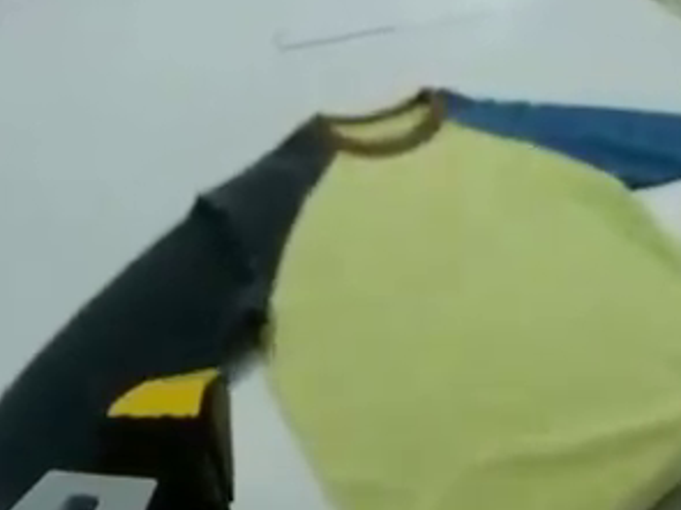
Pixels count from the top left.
Could you estimate how far the spot at (451,448) is from the camera? (in meters) Roughly is fine.
0.28 m.

the depth at the spot at (382,264)? (in meters) Roughly is fine.
0.37 m.

Where along the depth axis is the spot at (361,5), counting from the camera? (in meters) Roughly is fine.
0.63 m.

Which one is closer to the lens, the spot at (596,377) or the spot at (308,252), in this image?
The spot at (596,377).

Checking: how far is the spot at (642,289) from my camera right now? (in meters) Roughly is fine.
0.34 m.

Give me the depth of the spot at (509,384). (in meters) Roughly is fine.
0.30 m.

